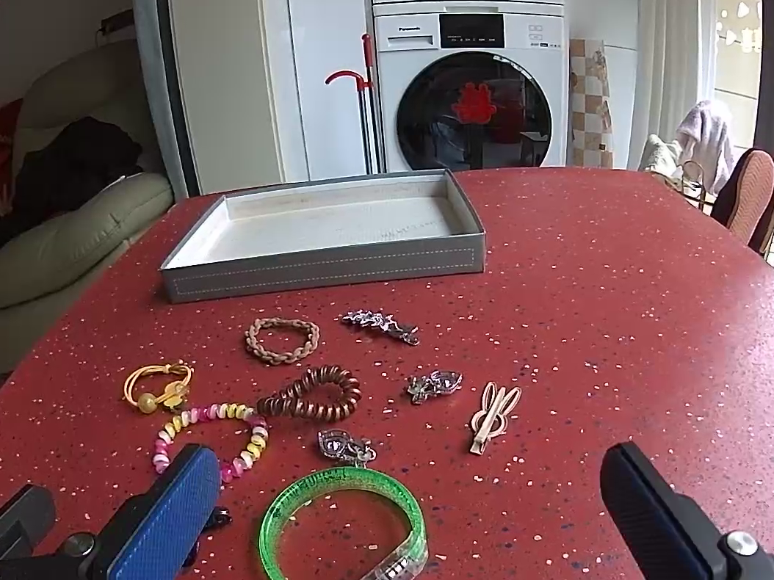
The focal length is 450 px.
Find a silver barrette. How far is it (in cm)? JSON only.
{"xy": [336, 446], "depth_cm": 23.2}
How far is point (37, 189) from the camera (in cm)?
97.4
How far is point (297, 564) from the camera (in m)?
0.18
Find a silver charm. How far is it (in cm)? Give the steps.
Location: (442, 382)
Opposite edges: (408, 391), (462, 378)
Size in pixels = sqrt((462 - 408)**2 + (391 - 378)**2) = 56 px
True size ~ 3.3 cm
Distance = focal length * true size / size in pixels = 450 * 3.3 / 56 = 26.5 cm
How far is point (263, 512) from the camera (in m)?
0.20
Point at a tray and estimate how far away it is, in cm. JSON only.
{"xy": [385, 227], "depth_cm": 47.0}
